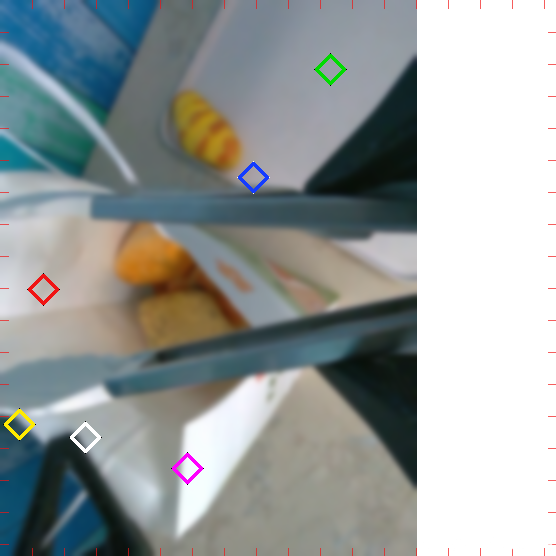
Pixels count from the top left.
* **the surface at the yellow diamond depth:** 636 mm
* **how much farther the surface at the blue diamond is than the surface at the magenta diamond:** 261 mm
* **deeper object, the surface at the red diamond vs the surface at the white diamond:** the surface at the red diamond
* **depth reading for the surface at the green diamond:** 379 mm
